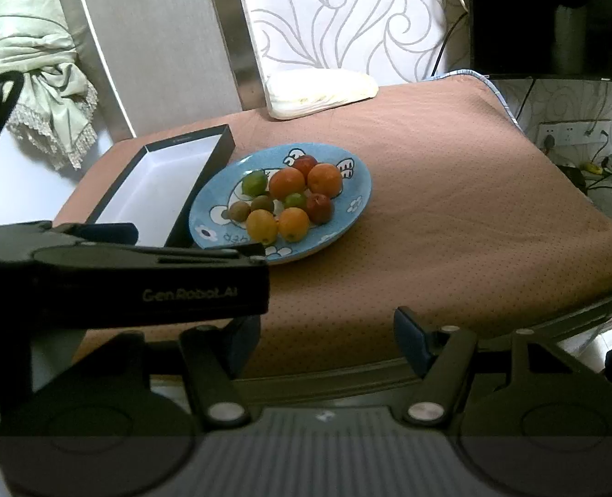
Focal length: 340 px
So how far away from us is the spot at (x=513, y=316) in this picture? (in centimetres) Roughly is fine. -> 23 cm
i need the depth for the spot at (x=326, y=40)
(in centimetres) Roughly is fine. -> 63 cm
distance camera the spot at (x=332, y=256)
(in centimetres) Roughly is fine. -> 32 cm
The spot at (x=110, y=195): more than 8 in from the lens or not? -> Yes
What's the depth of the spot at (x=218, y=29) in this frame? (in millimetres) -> 558 mm
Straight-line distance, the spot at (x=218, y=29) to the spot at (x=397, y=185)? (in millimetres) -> 489 mm
